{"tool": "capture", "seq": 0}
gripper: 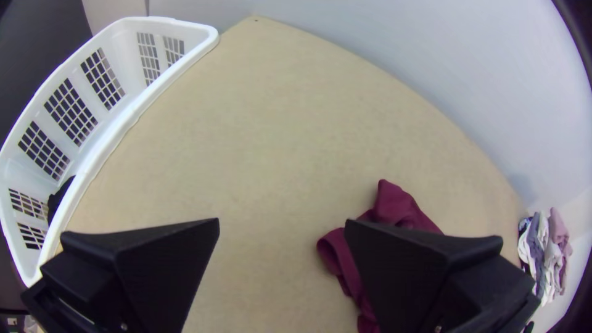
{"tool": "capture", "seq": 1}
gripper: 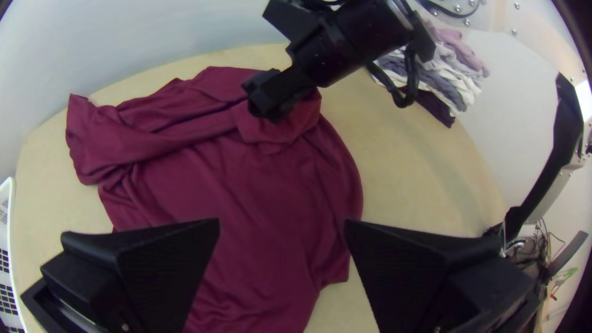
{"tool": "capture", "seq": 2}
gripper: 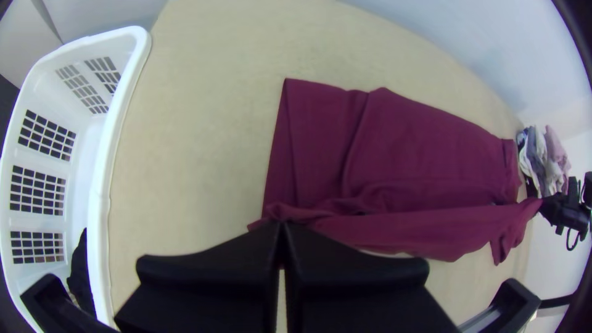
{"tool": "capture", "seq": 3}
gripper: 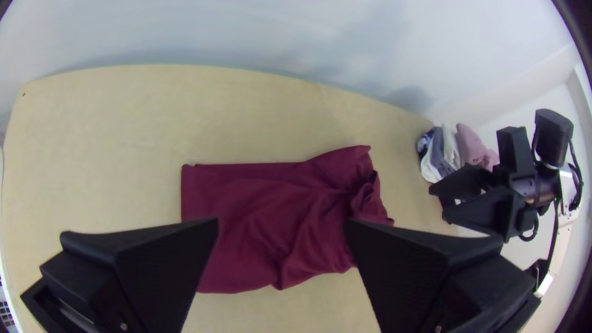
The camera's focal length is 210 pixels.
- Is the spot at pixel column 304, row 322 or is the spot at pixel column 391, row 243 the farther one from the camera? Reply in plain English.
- the spot at pixel column 304, row 322
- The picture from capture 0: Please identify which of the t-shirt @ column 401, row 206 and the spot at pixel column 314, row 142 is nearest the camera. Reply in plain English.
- That would be the t-shirt @ column 401, row 206.
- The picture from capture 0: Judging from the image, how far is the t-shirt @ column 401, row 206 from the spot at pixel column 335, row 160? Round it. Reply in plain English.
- Around 10 cm, point to point.
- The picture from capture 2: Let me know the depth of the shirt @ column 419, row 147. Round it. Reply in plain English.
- The shirt @ column 419, row 147 sits about 23 cm away.
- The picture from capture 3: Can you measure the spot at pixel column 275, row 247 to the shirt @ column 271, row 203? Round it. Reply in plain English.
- Just about 6 cm.
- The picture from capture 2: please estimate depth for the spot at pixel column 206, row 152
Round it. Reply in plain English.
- 19 cm or so.
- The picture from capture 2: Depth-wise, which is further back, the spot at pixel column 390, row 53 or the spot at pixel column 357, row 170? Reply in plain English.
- The spot at pixel column 390, row 53 lies farther out.
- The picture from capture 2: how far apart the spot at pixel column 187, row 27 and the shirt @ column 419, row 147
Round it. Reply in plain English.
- About 34 cm.
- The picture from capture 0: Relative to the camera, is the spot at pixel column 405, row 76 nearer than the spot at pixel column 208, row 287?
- No
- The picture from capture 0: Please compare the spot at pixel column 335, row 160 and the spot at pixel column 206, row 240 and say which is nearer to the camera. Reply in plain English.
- Should be the spot at pixel column 206, row 240.
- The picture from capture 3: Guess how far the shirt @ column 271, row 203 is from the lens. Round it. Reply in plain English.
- The camera is 27 cm from the shirt @ column 271, row 203.
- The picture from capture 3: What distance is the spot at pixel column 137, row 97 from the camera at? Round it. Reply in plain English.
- I'd estimate 24 cm.
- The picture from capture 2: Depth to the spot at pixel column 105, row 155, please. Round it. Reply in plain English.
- 16 cm, roughly.
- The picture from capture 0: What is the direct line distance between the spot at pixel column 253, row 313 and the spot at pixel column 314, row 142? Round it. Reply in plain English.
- 21 cm
